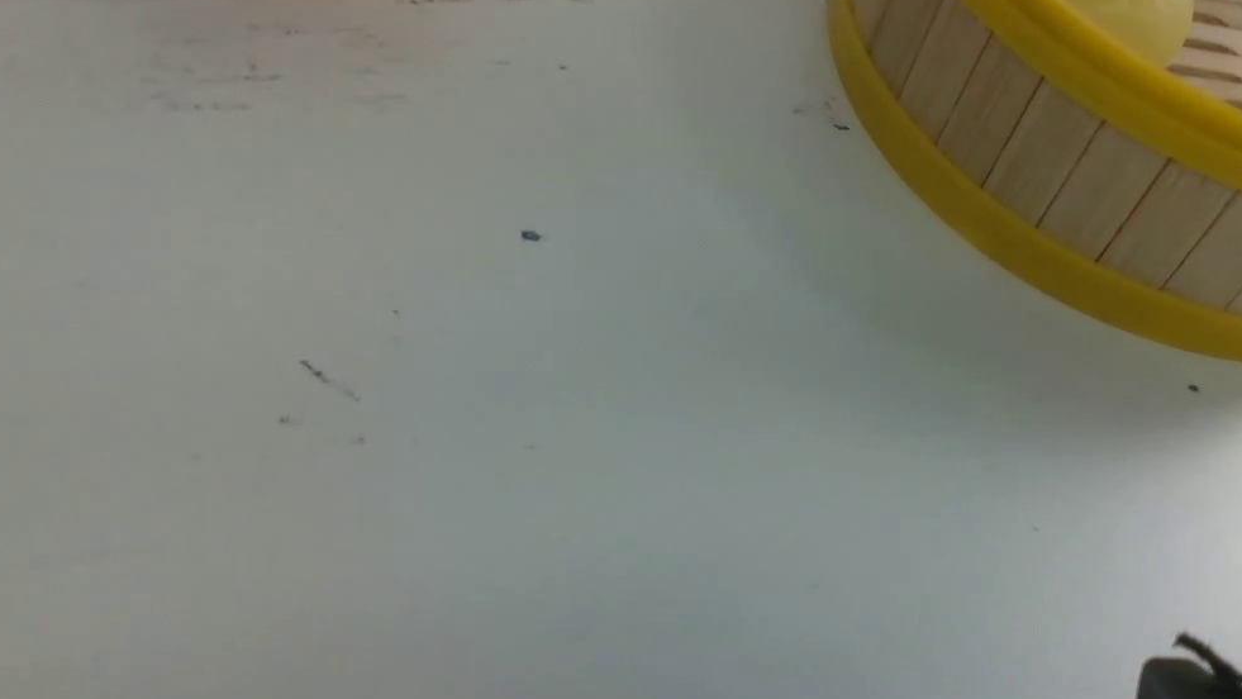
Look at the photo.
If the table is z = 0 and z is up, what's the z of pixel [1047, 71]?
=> 55 millimeters.
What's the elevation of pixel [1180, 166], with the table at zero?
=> 52 millimeters.
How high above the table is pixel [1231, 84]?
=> 32 millimeters.
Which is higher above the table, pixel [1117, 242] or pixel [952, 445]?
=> Pixel [1117, 242].
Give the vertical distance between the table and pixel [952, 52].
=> 40 millimeters.
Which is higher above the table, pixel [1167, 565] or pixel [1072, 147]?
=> Pixel [1072, 147].
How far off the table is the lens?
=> 201 millimeters.
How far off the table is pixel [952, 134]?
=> 21 millimeters.
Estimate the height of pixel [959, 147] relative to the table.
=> 20 millimeters.
